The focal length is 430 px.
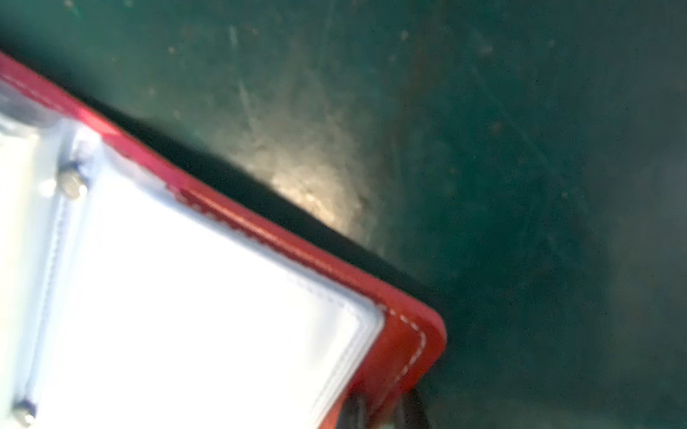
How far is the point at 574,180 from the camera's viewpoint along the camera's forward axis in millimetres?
66

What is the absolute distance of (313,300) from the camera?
83 mm

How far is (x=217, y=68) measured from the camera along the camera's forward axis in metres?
0.07

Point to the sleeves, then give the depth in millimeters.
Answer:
(184, 347), 91 millimeters

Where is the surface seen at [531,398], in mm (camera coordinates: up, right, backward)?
(-34, 38, -85)

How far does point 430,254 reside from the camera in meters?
0.08

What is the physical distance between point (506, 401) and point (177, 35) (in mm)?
89

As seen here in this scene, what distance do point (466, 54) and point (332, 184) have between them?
3.0 centimetres

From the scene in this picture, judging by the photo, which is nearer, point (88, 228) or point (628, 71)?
point (628, 71)

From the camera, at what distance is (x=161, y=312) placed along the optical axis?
8.9cm

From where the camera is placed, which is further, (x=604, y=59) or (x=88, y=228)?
(x=88, y=228)

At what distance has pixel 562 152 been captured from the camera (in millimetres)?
65

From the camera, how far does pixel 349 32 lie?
2.55 inches

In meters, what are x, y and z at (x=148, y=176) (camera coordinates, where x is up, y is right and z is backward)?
(0.007, -0.036, -0.081)

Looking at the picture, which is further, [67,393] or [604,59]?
[67,393]

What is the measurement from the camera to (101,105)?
7.9 cm
